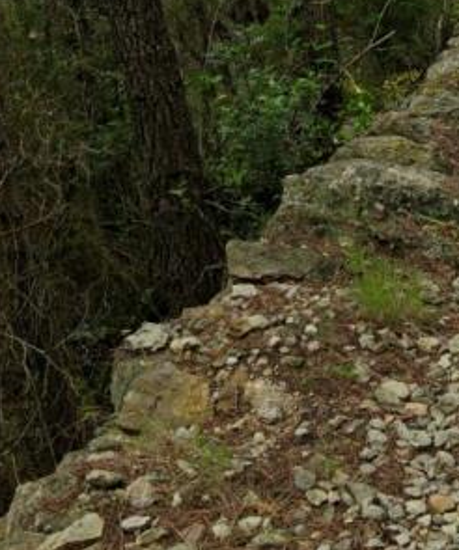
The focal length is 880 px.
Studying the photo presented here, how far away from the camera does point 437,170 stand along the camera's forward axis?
5.55m

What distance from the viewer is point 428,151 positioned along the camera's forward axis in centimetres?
571

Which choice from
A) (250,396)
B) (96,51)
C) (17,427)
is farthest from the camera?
(96,51)

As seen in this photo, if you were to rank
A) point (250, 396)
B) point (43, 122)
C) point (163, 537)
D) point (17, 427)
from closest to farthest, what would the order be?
point (163, 537) < point (250, 396) < point (17, 427) < point (43, 122)

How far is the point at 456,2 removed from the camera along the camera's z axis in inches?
429

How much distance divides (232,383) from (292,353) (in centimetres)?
31

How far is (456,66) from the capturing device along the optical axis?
7.57 m

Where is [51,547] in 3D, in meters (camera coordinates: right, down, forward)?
(-0.59, 0.91, 3.34)

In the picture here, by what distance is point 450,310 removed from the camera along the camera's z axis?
442 centimetres

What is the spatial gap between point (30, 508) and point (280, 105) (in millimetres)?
4586

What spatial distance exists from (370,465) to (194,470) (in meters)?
0.68

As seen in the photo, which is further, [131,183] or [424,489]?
[131,183]

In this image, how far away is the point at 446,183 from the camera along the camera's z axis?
531cm

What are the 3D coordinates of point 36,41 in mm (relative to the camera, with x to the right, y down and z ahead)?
(-1404, -1699, 6465)

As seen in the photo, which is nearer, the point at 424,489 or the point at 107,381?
the point at 424,489

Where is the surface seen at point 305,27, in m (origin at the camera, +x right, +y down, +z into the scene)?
(0.74, -2.49, 8.65)

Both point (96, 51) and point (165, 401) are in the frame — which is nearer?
point (165, 401)

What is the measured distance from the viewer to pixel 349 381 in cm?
400

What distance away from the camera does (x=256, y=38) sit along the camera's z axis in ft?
28.3

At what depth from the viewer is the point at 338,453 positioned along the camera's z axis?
3.65 m

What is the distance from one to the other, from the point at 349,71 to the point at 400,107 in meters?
2.07

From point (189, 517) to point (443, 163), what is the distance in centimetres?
315

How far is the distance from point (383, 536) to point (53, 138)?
346 cm
